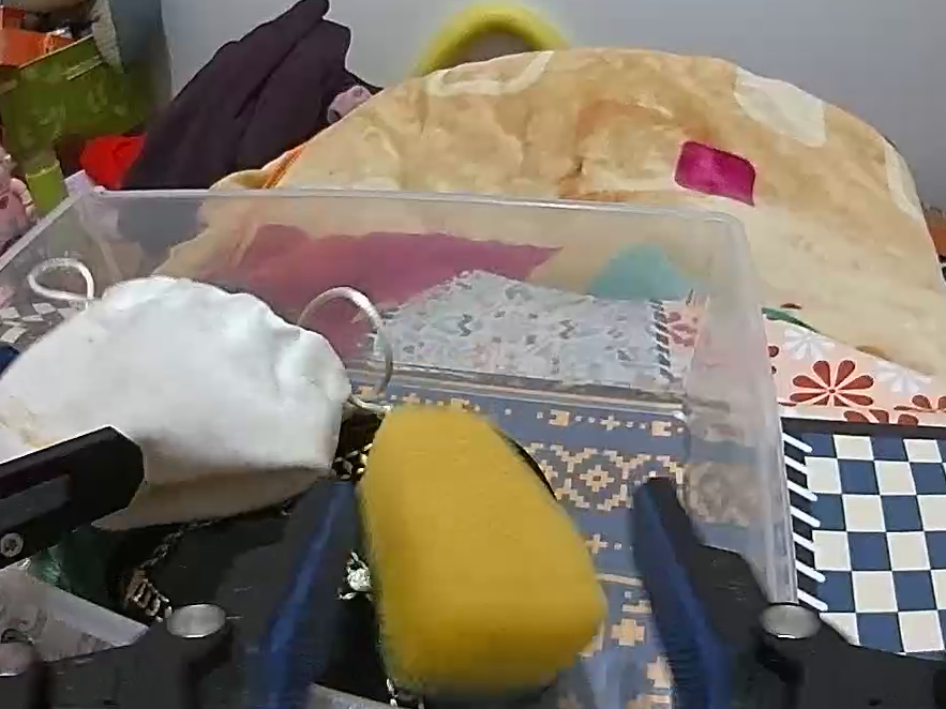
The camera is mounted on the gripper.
Test: the yellow sponge width greater than 2 cm? (Y/N)

Y

Of the orange blanket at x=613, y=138 and the white sock, which one is farther from the camera?

The orange blanket

Can you tell how far the yellow sponge is from the camera in centimetres?

12.2 cm

